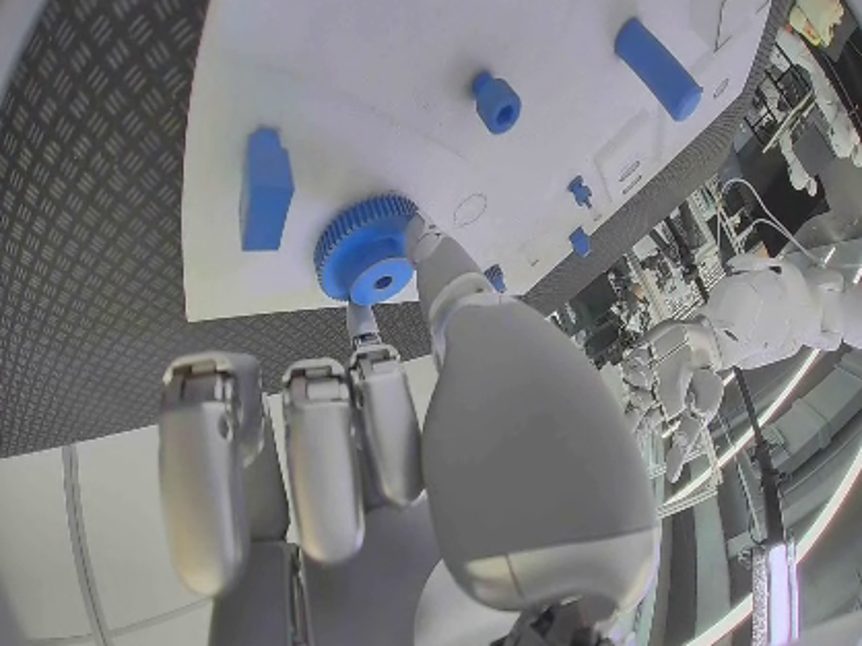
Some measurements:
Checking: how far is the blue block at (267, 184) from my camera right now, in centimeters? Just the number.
6.2
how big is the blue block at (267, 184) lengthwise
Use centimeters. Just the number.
3.3
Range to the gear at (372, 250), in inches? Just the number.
4.9
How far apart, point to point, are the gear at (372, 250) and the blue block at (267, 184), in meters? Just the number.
0.065
